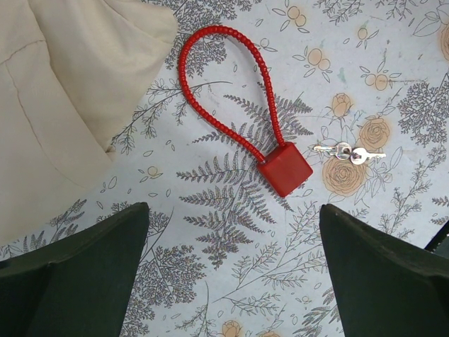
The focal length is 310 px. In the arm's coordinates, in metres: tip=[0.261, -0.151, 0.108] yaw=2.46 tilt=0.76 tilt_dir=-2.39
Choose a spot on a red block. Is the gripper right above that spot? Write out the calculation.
Red block: pixel (286, 170)
Where the gripper would land: (219, 177)
Gap right in the image ≈ 0.049 m
Gap up in the image ≈ 0.008 m
Image right, in the arm's axes = (cos(yaw), sin(yaw)) = (cos(2.46), sin(2.46)) = (-0.777, 0.630)
Image up, in the arm's axes = (-sin(yaw), cos(yaw)) = (-0.630, -0.777)
Move = gap right * image right + gap up * image up = 0.049 * (-0.777, 0.630) + 0.008 * (-0.630, -0.777) = (-0.043, 0.025) m
Target = tip + move = (0.261, -0.151) + (-0.043, 0.025) = (0.218, -0.126) m
Length of the move = sqrt((-0.043)^2 + 0.025^2) = 0.050 m
Lined up (within 0.02 m)? 0.050 >= 0.02, so no
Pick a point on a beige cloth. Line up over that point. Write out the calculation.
Beige cloth: pixel (31, 117)
Where the gripper would land: (219, 177)
Gap right in the image ≈ -0.112 m
Gap up in the image ≈ 0.044 m
Image right, in the arm's axes = (cos(yaw), sin(yaw)) = (cos(2.46), sin(2.46)) = (-0.777, 0.630)
Image up, in the arm's axes = (-sin(yaw), cos(yaw)) = (-0.630, -0.777)
Move = gap right * image right + gap up * image up = -0.112 * (-0.777, 0.630) + 0.044 * (-0.630, -0.777) = (0.059, -0.105) m
Target = tip + move = (0.261, -0.151) + (0.059, -0.105) = (0.320, -0.256) m
Length of the move = sqrt(0.059^2 + (-0.105)^2) = 0.120 m
Lined up before the move (within 0.02 m)? 0.120 >= 0.02, so no
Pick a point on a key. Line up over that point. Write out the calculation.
Key: pixel (340, 149)
Where the gripper would land: (219, 177)
Gap right in the image ≈ 0.100 m
Gap up in the image ≈ 0.023 m
Image right, in the arm's axes = (cos(yaw), sin(yaw)) = (cos(2.46), sin(2.46)) = (-0.777, 0.630)
Image up, in the arm's axes = (-sin(yaw), cos(yaw)) = (-0.630, -0.777)
Move = gap right * image right + gap up * image up = 0.100 * (-0.777, 0.630) + 0.023 * (-0.630, -0.777) = (-0.092, 0.045) m
Target = tip + move = (0.261, -0.151) + (-0.092, 0.045) = (0.169, -0.106) m
Length of the move = sqrt((-0.092)^2 + 0.045^2) = 0.102 m
Lined up before the move (within 0.02 m)? 0.102 >= 0.02, so no
